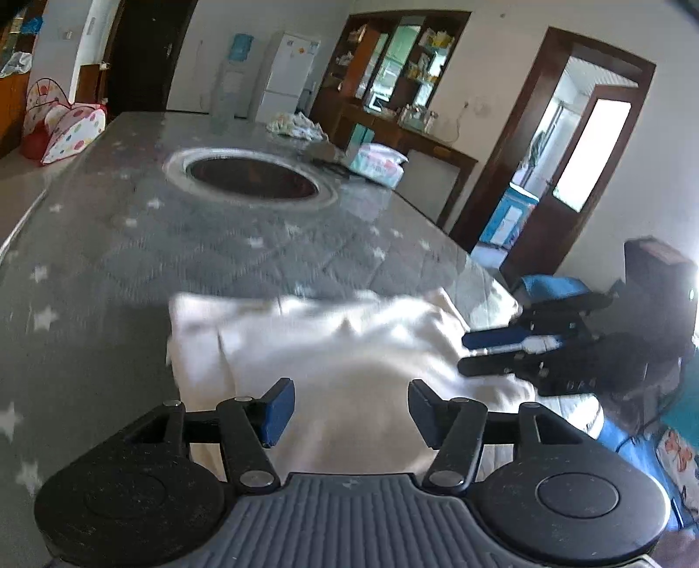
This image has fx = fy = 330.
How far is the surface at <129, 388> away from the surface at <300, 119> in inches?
about 42.2 inches
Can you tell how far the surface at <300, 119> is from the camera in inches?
about 38.5 inches
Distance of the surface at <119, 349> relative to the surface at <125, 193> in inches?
about 10.8 inches
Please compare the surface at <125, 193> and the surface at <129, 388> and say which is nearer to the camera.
the surface at <129, 388>
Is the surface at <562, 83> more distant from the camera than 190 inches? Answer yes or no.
no
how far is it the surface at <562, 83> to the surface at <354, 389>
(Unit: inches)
about 163.9 inches
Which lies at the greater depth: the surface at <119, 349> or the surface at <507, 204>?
the surface at <507, 204>
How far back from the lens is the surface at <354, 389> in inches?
about 8.1 inches
